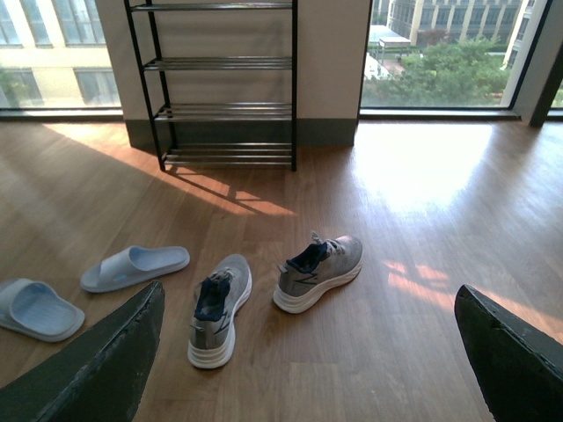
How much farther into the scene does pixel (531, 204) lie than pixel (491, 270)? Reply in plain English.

Around 244 millimeters deeper.

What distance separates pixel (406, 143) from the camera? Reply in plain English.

That's 1491 millimeters.

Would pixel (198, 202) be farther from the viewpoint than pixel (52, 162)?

no

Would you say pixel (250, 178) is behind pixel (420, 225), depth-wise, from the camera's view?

yes

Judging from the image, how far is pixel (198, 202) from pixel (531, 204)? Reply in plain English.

The distance is about 1041 millimeters.

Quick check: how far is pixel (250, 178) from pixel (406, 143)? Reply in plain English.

718 millimeters or so.

